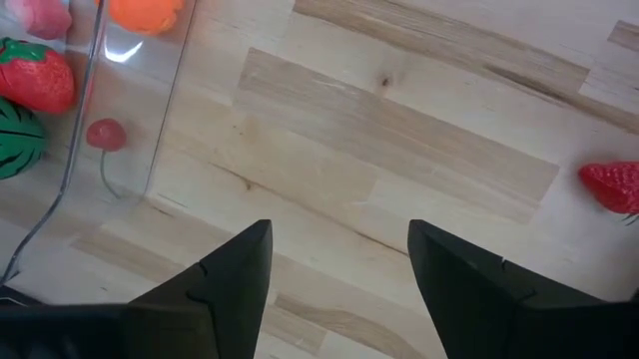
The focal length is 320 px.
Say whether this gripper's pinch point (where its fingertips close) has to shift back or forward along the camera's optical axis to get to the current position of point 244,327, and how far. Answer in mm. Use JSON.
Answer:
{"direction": "back", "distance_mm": 35}

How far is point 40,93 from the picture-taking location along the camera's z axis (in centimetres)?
20.9

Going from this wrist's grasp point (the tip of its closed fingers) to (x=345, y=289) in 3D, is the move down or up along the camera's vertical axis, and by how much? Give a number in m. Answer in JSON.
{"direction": "down", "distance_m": 0.067}

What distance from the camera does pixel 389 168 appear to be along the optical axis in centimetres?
22.2

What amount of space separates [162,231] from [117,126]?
8.8 cm

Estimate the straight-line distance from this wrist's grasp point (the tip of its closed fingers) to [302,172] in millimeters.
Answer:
127

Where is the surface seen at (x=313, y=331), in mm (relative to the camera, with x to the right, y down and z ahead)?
(-3, 123, 259)

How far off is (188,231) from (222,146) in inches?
3.02

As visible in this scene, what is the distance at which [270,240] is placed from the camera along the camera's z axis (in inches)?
3.93

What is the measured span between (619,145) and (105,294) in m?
0.404

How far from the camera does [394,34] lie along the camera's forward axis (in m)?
0.204

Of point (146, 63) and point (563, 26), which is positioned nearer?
point (563, 26)

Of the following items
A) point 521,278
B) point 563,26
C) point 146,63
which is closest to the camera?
point 521,278

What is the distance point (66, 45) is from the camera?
23.8 cm

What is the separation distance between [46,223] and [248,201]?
0.187 metres

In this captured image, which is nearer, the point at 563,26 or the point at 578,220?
the point at 563,26

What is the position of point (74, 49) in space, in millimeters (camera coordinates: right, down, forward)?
(-181, -96, 238)

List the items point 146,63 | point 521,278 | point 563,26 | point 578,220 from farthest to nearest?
point 146,63
point 578,220
point 563,26
point 521,278

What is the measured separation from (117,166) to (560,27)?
320 millimetres

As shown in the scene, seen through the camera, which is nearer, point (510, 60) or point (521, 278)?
point (521, 278)

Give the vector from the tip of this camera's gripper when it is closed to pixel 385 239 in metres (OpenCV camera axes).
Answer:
(0.039, 0.026, 0.124)

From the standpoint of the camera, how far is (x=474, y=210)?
0.219 meters

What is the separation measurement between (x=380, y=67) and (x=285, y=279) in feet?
0.562

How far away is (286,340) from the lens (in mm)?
264

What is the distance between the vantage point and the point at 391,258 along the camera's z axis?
23.6 cm

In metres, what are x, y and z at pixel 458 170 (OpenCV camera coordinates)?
(0.095, -0.006, 0.215)

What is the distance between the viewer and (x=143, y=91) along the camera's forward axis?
9.31 inches
